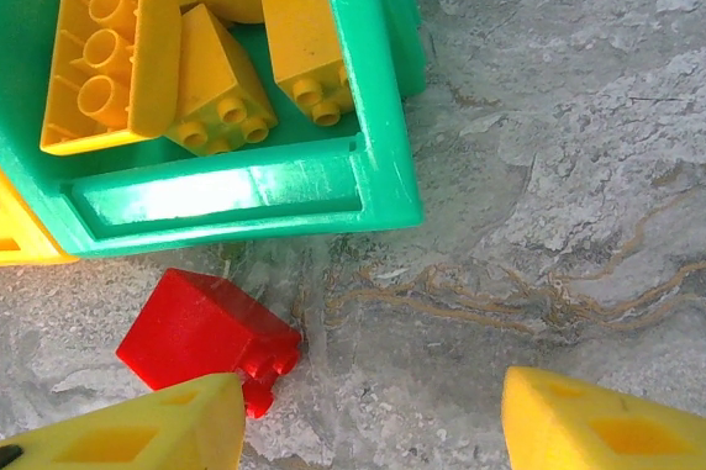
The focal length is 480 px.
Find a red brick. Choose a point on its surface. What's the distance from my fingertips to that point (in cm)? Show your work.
Where the fingertips would meet: pixel (373, 393), depth ≈ 9.3 cm
Red brick: pixel (207, 333), depth ≈ 14.1 cm
Ahead = object depth - fingertip depth = 14.1 - 9.3 = 4.8 cm
Right of the fingertips ≈ -4.8 cm
Down from the fingertips ≈ 0.0 cm
Straight-line distance = sqrt(ahead^2 + right^2 + down^2) = sqrt(4.8^2 + (-4.8)^2 + 0.0^2) = 6.8 cm
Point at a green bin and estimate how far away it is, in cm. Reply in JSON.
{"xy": [379, 37], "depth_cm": 10.3}
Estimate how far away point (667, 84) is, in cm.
14.8
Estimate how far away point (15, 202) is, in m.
0.149
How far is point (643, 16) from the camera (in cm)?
15.5
